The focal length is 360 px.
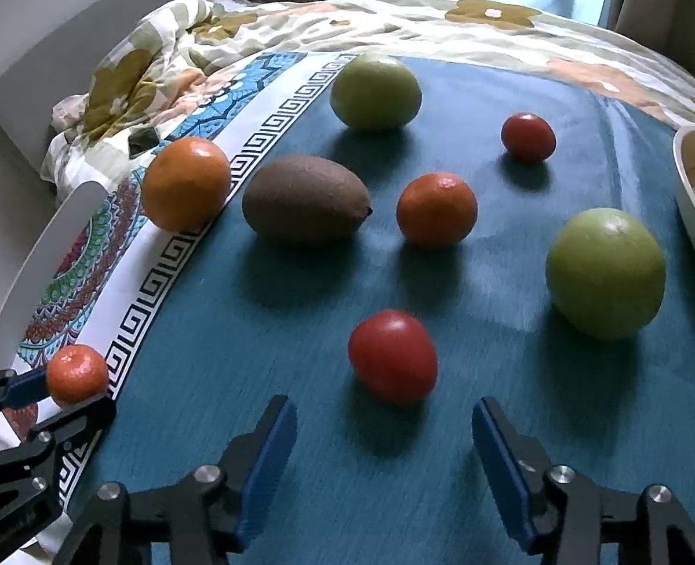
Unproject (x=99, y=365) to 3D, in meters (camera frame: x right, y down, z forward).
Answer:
(-0.133, 0.040, 0.152)

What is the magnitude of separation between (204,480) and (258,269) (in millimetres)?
120

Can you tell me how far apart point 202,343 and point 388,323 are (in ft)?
0.31

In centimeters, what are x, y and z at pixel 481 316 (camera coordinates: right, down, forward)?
(5.6, 1.4, 14.2)

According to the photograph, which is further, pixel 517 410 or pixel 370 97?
pixel 370 97

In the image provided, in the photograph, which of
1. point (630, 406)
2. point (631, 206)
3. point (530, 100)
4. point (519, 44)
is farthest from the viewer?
point (519, 44)

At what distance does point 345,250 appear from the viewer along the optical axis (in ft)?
0.57

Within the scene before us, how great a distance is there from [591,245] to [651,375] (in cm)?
7.1

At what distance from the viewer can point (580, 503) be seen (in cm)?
5.3

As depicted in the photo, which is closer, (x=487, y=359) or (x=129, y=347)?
(x=487, y=359)

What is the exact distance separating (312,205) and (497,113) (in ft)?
0.53

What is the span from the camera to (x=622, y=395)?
10.9 cm

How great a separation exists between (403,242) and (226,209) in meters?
0.11

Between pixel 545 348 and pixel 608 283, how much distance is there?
0.04 meters

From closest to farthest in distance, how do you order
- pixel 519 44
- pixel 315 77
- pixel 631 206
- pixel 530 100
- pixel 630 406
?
pixel 630 406 → pixel 631 206 → pixel 530 100 → pixel 315 77 → pixel 519 44

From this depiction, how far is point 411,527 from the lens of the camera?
10.3cm

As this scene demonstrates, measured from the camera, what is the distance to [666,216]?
0.487 ft

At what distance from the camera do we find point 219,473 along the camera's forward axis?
72 mm

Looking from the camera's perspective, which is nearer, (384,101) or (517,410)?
(517,410)

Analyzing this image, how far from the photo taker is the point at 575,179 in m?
0.17

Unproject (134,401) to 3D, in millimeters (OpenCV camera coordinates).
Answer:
(-111, 58, 151)

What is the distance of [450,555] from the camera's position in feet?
0.31

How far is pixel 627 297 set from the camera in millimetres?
95
